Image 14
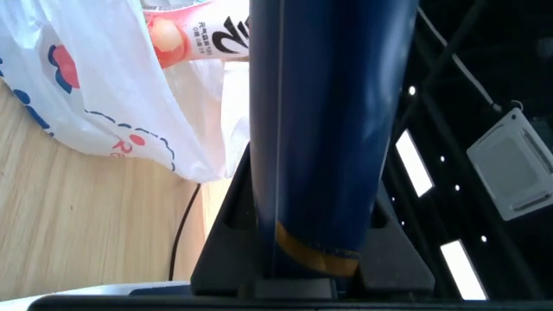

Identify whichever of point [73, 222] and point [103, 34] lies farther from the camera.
point [73, 222]
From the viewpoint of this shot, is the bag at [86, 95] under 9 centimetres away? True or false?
false
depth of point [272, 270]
6.7 centimetres
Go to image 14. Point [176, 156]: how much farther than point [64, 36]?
6.2 centimetres
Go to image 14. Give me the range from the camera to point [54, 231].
17.8 centimetres
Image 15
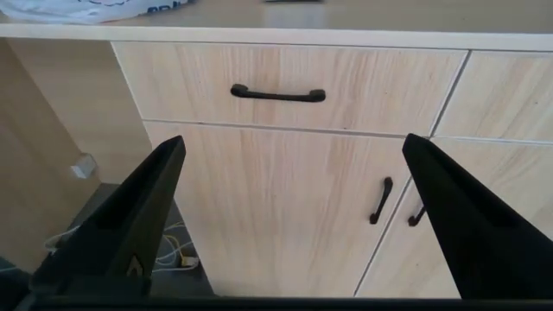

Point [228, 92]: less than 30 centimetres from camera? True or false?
false
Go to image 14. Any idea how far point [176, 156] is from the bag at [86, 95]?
7.0 centimetres
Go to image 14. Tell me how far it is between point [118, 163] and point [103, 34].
14.5 centimetres
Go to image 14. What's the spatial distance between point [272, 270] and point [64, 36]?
16.9 centimetres
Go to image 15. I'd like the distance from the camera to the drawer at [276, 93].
39.6 centimetres
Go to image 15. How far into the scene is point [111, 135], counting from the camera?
112.9 centimetres
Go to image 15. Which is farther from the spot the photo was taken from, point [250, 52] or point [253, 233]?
point [253, 233]
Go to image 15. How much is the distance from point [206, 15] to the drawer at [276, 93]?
13.9 centimetres
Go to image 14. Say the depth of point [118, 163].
27.2 centimetres
